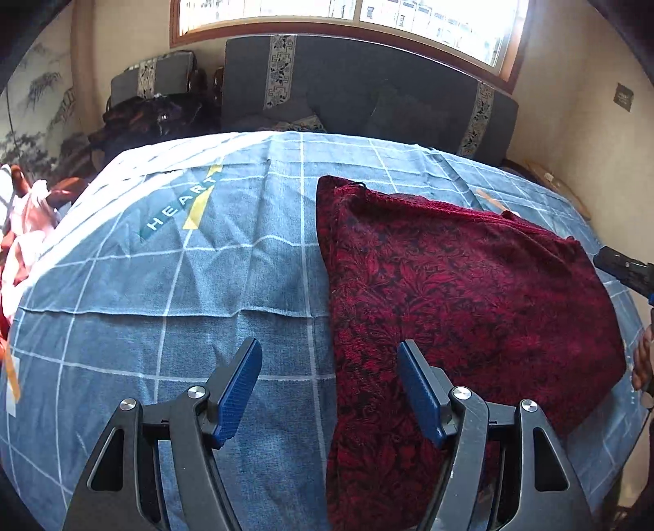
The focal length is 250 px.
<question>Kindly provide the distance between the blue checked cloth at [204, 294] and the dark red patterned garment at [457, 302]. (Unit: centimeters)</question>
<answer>20.0cm</answer>
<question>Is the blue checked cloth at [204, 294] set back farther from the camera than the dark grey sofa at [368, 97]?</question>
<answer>no</answer>
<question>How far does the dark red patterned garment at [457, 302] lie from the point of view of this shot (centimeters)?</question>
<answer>16.3cm</answer>
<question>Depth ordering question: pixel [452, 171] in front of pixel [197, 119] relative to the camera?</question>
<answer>yes</answer>
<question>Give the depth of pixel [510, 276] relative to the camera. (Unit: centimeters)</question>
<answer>18.5cm</answer>
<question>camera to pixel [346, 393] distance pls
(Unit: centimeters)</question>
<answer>12.5cm</answer>
